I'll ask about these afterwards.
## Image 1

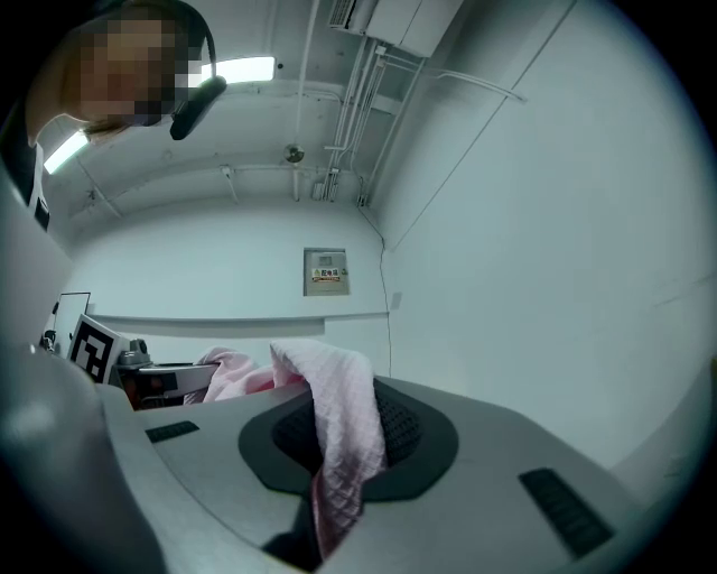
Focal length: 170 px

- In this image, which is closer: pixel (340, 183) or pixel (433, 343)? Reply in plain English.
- Pixel (433, 343), I think.
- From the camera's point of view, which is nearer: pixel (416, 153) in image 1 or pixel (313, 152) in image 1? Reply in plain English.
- Pixel (416, 153) in image 1 is nearer the lens.
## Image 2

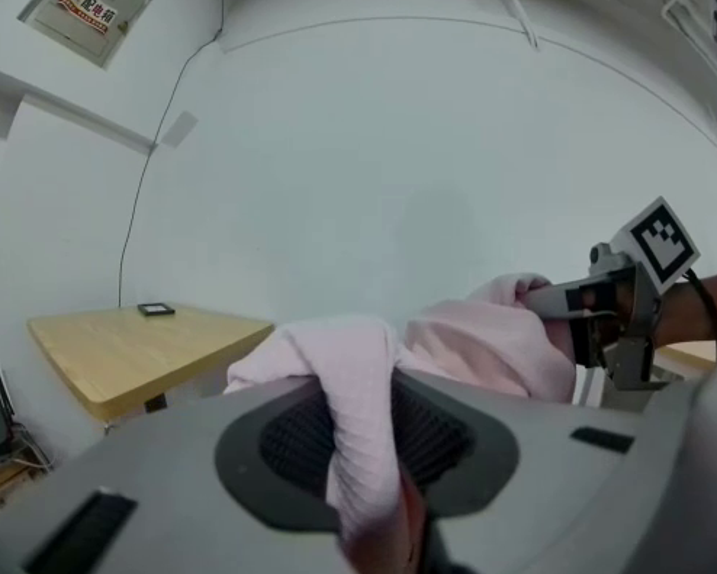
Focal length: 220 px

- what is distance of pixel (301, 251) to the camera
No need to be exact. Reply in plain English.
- 0.7 metres, roughly.
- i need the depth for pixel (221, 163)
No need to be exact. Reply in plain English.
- Roughly 0.7 metres from the viewpoint.
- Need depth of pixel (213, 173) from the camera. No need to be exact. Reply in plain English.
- Depth: 0.7 metres.
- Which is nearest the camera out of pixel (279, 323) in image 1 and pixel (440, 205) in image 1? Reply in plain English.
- I'd say pixel (440, 205) in image 1.
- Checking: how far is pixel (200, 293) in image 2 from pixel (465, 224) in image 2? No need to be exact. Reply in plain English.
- Estimated: 1.0 metres.
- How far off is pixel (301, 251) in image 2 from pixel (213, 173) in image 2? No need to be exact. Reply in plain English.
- My estimate is 0.5 metres.
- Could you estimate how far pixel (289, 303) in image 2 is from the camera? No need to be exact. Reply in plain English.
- Somewhere near 0.7 metres.
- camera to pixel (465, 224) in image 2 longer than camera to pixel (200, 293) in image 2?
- No
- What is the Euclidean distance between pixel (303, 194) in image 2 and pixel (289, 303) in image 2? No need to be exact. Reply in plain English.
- 0.4 metres or so.
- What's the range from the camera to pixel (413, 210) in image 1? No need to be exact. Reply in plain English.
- 1.4 metres.
